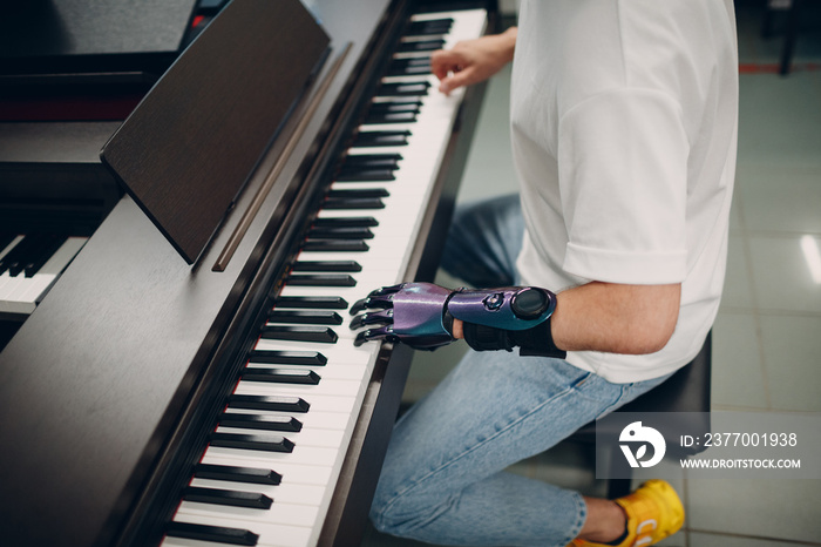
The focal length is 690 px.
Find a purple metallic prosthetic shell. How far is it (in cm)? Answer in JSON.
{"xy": [503, 306], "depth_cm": 72.7}
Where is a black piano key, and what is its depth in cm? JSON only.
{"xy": [211, 533], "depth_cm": 68.9}
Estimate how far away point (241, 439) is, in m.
0.745
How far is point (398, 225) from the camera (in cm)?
94.2
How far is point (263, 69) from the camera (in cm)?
94.3
